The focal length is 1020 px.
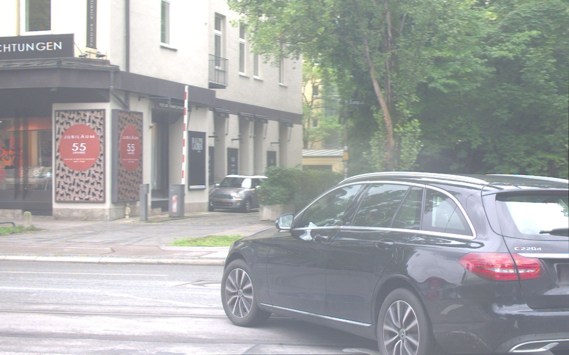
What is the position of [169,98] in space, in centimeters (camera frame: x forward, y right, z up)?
(3307, -370, 243)

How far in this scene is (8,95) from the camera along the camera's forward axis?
31225mm

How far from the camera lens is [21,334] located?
942 centimetres

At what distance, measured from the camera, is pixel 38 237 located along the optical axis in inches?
935

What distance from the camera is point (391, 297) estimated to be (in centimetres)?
731

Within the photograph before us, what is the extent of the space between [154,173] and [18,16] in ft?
21.0

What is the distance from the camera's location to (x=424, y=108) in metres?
25.9

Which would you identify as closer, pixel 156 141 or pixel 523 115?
pixel 523 115

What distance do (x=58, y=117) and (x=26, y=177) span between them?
2.25 meters

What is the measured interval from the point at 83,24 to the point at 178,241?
1051cm

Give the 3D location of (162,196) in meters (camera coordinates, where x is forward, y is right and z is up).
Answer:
(32.82, -3.88, -0.73)

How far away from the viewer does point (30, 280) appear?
14.3 m

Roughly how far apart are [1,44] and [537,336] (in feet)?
86.9

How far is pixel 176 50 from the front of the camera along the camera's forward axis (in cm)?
3395

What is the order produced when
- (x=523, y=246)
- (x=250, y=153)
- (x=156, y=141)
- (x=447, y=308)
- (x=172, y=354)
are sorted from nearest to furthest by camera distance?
(x=523, y=246)
(x=447, y=308)
(x=172, y=354)
(x=156, y=141)
(x=250, y=153)

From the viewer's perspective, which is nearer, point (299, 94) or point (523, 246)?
point (523, 246)

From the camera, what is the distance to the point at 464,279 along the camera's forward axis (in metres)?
6.45

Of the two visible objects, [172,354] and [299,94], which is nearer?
[172,354]

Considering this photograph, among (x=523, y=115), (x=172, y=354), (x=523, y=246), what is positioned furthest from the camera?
(x=523, y=115)

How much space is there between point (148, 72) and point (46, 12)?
856 cm

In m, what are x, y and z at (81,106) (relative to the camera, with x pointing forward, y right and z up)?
(30.64, -6.08, 2.01)

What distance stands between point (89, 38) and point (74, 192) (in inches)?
183

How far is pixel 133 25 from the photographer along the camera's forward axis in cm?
3097
